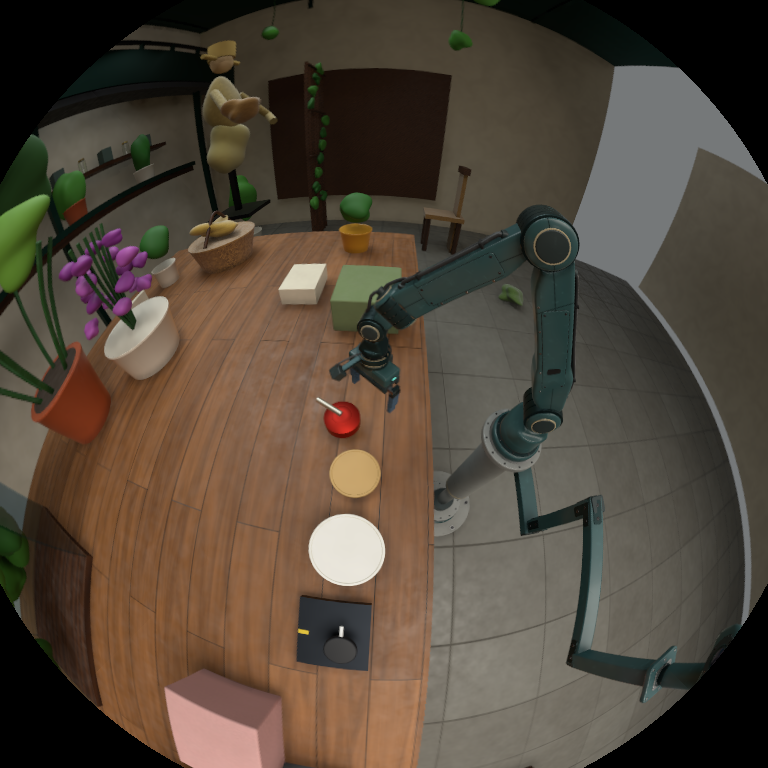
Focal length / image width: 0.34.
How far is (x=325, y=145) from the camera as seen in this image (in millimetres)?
2437

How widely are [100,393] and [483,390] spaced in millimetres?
2248

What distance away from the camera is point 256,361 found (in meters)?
0.84

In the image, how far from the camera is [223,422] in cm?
69.0

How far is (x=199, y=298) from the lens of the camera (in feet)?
3.52

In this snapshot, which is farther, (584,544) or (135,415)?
(135,415)

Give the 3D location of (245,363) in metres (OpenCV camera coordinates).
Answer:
(-0.488, -0.072, 0.829)

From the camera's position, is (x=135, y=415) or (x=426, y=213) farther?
(x=426, y=213)

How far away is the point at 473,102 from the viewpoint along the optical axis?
6.547 feet

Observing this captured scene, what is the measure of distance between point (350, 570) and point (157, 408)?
84.8 centimetres

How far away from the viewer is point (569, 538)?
1.17 m

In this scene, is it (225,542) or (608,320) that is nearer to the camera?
(225,542)

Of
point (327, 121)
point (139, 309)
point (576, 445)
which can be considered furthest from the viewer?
point (327, 121)

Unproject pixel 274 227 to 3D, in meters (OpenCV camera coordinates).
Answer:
(-1.902, -2.718, 3.688)

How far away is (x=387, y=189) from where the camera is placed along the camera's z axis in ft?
10.91

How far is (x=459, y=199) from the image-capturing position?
2.54m

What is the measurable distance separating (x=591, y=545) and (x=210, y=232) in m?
1.92

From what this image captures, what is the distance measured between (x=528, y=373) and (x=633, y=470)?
4.445 ft

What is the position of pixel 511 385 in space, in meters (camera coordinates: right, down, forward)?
(0.996, 0.012, 1.873)

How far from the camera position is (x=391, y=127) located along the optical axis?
2.46 meters

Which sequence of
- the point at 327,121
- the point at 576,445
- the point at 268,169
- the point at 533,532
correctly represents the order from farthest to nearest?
1. the point at 268,169
2. the point at 327,121
3. the point at 576,445
4. the point at 533,532

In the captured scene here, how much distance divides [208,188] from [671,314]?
8992 mm

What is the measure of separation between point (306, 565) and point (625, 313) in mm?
5146
